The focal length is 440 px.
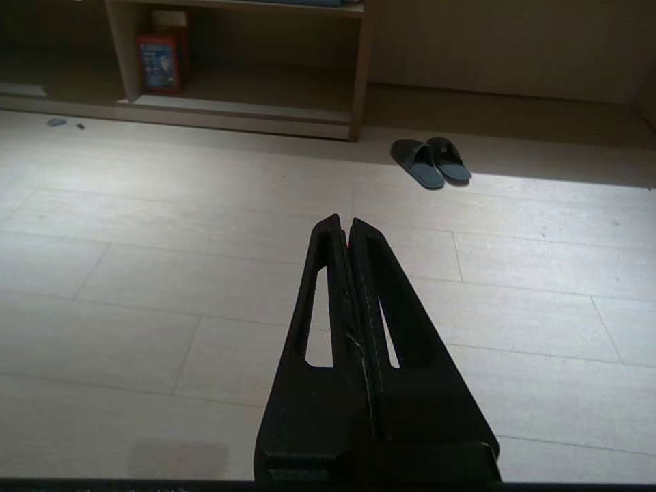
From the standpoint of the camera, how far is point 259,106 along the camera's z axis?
1.56m

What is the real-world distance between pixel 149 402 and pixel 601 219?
4.264ft

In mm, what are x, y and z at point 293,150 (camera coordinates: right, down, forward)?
(-118, -324, 1487)

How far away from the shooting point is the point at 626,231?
127.7 cm

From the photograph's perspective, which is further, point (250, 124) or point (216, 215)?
point (250, 124)

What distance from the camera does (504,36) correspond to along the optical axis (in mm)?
1772

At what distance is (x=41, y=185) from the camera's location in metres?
1.25

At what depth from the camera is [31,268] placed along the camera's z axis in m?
1.01

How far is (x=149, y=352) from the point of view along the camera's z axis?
34.47 inches

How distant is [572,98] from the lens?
191.5 cm

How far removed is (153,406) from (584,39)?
1.99 metres

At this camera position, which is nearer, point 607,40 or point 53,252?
point 53,252

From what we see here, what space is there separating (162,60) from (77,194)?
1.969 feet

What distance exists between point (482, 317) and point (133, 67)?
1.39 meters

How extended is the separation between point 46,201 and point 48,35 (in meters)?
1.11

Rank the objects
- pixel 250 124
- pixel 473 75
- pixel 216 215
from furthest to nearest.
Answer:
1. pixel 473 75
2. pixel 250 124
3. pixel 216 215

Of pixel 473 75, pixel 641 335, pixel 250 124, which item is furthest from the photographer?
pixel 473 75

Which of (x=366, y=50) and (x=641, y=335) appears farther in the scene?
(x=366, y=50)

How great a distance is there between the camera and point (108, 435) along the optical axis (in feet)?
2.46

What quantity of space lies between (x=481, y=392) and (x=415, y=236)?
0.46m

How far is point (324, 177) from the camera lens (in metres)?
1.38

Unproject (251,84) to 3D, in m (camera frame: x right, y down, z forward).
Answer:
(-0.298, -0.625, 1.686)

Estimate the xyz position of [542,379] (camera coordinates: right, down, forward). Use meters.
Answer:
(0.433, 0.270, 0.899)
